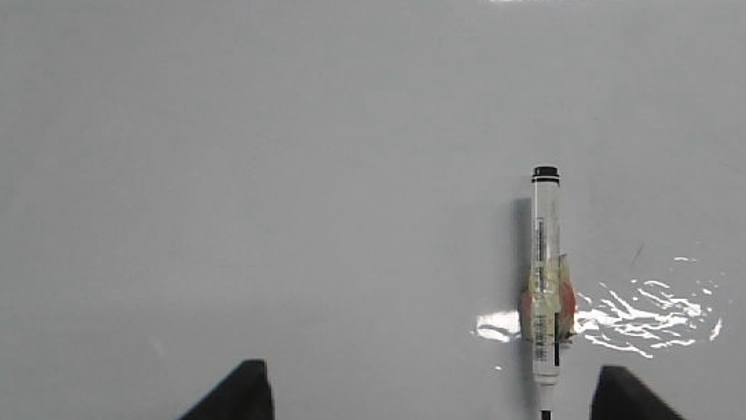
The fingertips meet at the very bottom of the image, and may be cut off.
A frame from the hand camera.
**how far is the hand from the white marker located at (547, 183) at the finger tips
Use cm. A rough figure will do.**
approximately 26 cm

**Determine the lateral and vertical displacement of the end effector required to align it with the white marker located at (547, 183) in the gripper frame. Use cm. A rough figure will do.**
right 7 cm; down 4 cm

